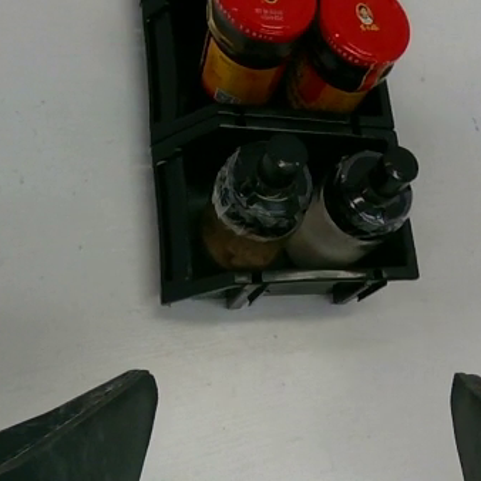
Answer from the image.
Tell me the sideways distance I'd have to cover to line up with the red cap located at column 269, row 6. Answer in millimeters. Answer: 29 mm left
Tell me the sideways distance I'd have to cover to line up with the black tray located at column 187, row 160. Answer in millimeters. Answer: 95 mm left
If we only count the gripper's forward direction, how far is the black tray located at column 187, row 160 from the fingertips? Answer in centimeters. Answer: approx. 27.0 cm
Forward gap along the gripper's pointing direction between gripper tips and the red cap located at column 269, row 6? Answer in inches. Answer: approx. 11.4 in
